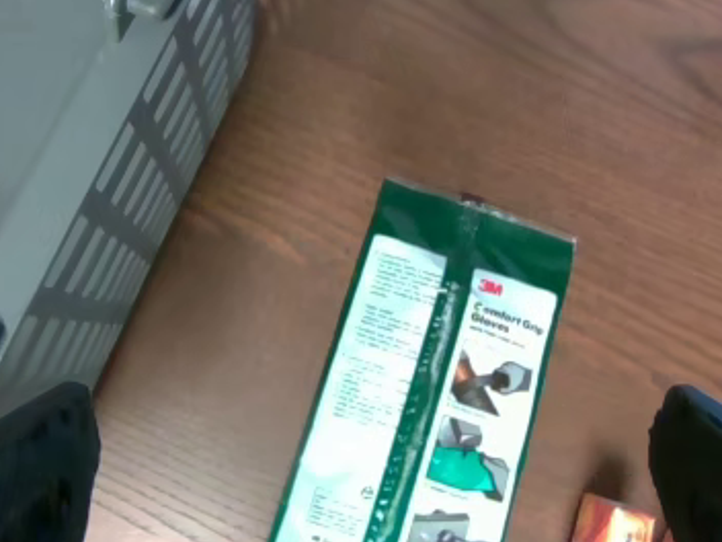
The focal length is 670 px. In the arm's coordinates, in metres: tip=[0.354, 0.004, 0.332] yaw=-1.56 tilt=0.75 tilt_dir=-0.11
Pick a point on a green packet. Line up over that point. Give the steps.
Green packet: pixel (409, 465)
Going straight down, the gripper lands at: (303, 388)
Error right in the image ≈ 0.066 m
Error up in the image ≈ -0.044 m
Image right, in the arm's axes = (cos(yaw), sin(yaw)) = (cos(-1.56), sin(-1.56)) = (0.011, -1.000)
Image up, in the arm's axes = (-sin(yaw), cos(yaw)) = (1.000, 0.011)
Move = error right × image right + error up × image up = 0.066 × (0.011, -1.000) + (-0.044) × (1.000, 0.011) = (-0.043, -0.066) m
Target = tip + move = (0.354, 0.004) + (-0.043, -0.066) = (0.311, -0.062) m
Distance to move = √((-0.043)² + (-0.066)²) = 0.079 m
Lined up to begin with (within 0.02 m)? 0.079 ≥ 0.02, so no
